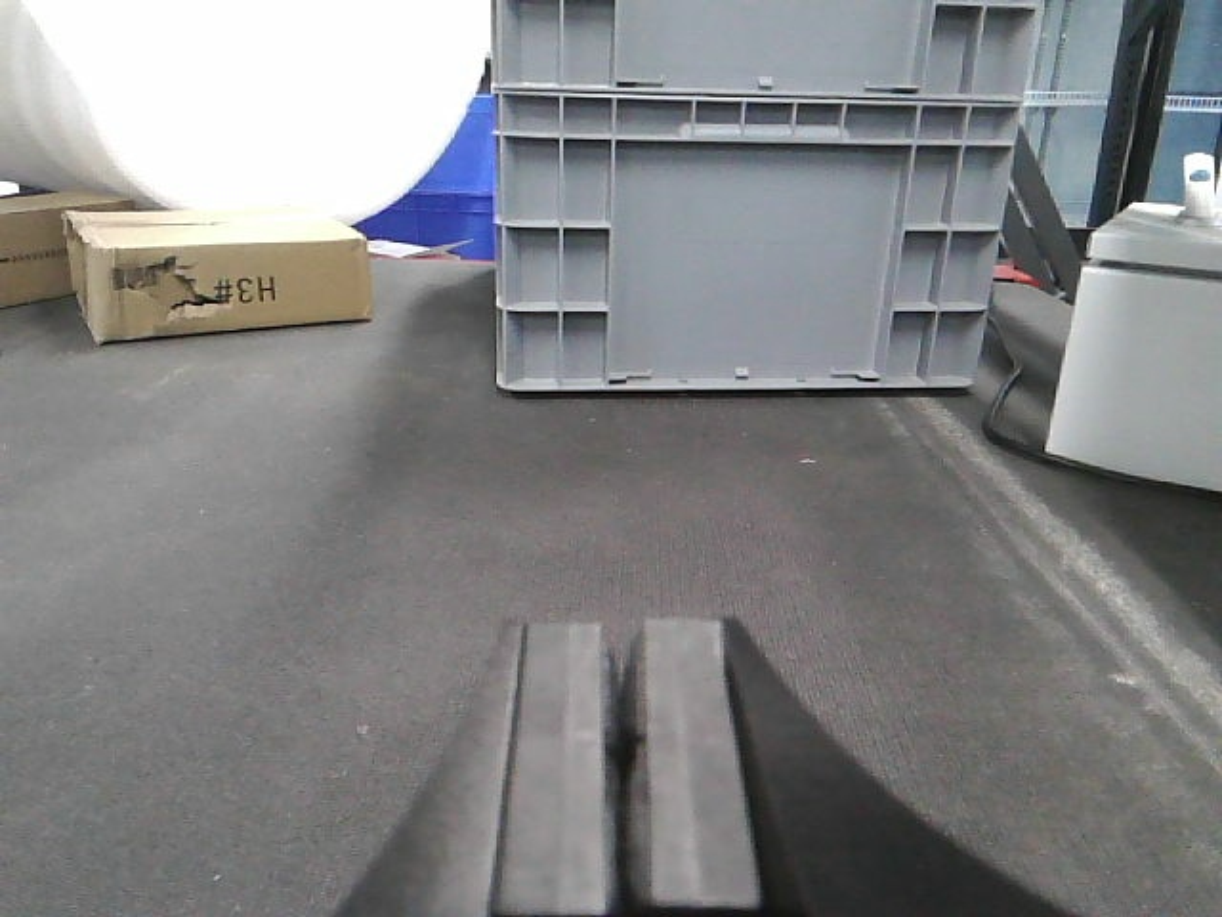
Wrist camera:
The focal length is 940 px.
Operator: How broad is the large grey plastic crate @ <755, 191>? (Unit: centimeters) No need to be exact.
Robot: 22 cm.
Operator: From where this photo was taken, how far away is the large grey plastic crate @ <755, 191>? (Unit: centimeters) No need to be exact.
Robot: 72 cm.
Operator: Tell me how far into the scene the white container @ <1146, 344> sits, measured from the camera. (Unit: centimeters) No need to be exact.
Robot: 58 cm.
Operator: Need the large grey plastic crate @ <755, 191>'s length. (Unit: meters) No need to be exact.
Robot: 0.39 m.
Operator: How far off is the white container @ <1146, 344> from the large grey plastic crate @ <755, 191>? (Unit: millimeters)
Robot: 288 mm.
